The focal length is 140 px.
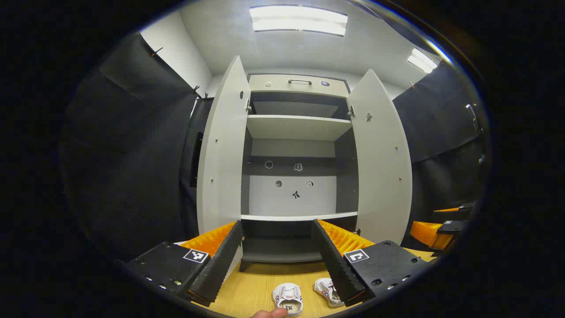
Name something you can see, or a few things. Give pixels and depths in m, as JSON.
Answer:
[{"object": "tall shoe cabinet", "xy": [295, 128], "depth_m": 0.631}]

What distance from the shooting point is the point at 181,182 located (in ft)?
2.649

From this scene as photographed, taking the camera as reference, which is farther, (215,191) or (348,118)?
(348,118)

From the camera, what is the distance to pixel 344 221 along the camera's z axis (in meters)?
0.531

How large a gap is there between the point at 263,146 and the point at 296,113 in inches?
11.73

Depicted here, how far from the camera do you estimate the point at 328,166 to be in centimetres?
71.4

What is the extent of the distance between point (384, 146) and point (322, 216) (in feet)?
1.131

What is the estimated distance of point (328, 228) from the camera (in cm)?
12.3

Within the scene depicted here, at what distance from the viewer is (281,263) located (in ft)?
1.210

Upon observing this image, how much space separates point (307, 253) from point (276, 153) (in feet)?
1.794

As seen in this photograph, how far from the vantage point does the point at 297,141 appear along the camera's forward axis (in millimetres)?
731

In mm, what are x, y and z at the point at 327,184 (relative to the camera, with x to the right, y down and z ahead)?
(238, 141, 699)

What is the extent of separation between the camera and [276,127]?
24.57 inches

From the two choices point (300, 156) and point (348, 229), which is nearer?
point (348, 229)

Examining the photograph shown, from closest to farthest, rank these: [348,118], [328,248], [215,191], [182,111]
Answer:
1. [328,248]
2. [215,191]
3. [348,118]
4. [182,111]

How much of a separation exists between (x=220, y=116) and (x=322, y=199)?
24.89 inches

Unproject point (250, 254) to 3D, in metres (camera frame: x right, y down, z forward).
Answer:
(-0.118, 0.399, 0.408)

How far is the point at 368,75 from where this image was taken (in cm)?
37.0
